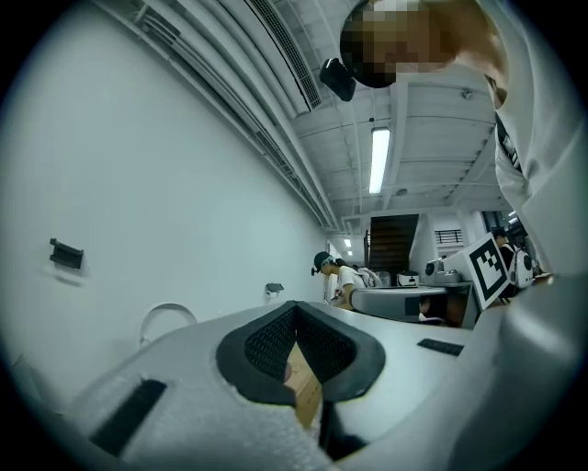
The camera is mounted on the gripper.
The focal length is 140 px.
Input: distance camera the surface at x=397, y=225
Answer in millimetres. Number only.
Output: 3166
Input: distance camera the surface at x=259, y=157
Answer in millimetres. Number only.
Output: 1562
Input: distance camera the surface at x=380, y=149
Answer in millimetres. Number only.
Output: 1282
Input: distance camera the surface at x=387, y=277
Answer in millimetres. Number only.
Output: 3218
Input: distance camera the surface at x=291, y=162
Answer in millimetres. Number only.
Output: 1618
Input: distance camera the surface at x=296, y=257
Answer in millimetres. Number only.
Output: 2283
